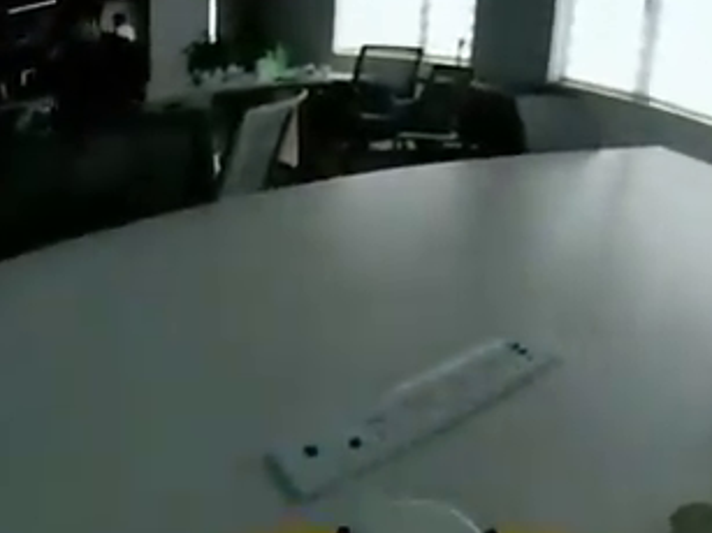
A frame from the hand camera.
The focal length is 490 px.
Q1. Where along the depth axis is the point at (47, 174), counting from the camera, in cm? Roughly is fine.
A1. 84 cm.

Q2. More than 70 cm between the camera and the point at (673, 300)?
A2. Nope.

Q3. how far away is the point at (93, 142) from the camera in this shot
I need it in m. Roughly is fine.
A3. 0.86 m.

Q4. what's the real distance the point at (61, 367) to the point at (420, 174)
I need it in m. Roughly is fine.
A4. 0.66 m.

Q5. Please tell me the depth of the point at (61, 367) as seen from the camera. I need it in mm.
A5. 434 mm.

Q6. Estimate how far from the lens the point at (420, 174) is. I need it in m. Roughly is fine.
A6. 0.87 m.

